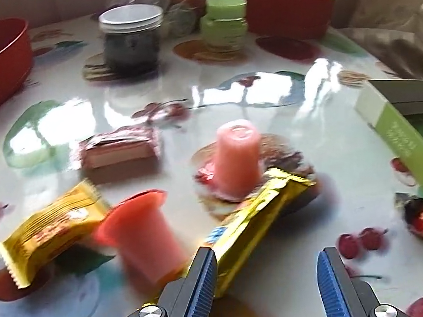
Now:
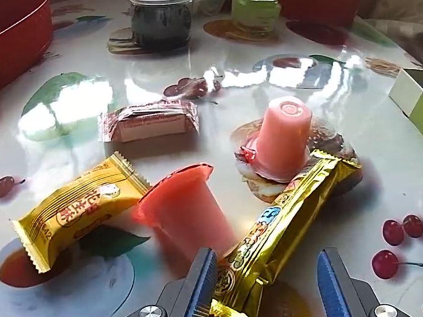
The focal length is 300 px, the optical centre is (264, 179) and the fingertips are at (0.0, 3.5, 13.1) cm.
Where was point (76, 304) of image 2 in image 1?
[52, 315]
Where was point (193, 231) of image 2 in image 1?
[147, 251]
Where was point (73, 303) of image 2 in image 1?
[49, 315]
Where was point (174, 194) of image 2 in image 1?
[128, 218]
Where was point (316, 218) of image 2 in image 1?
[265, 235]
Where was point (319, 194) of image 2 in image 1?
[268, 213]
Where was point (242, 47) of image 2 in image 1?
[209, 68]
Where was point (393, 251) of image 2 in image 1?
[348, 265]
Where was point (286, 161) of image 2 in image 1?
[239, 181]
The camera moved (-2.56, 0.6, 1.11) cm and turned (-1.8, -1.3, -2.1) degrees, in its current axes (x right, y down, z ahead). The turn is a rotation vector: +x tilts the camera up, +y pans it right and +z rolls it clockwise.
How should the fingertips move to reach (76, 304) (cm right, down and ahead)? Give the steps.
Match in image 1: (52, 315)
Lens distortion: too large to triangulate
Depth ~ 11.8 cm
Right of the camera ~ -9.3 cm
Down from the camera ~ 6.2 cm
From the fingertips = (right, down, depth) - fingertips = (-9.3, 6.2, 11.8) - (0.0, 3.5, 13.1) = (-9.3, 2.7, -1.3) cm
If I closed now, would that point be between the fingertips? no
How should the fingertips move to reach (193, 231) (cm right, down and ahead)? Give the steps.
Match in image 1: (147, 251)
Lens distortion: too large to triangulate
Depth ~ 13.2 cm
Right of the camera = (x - centre x) * depth / focal length = (193 - 264) * 13.2 / 300 = -3.1 cm
Down from the camera = (y - centre y) * depth / focal length = (231 - 179) * 13.2 / 300 = 2.3 cm
From the fingertips = (right, down, depth) - fingertips = (-3.1, 2.3, 13.2) - (0.0, 3.5, 13.1) = (-3.1, -1.2, 0.1) cm
If I closed now, would that point be between the fingertips? maybe
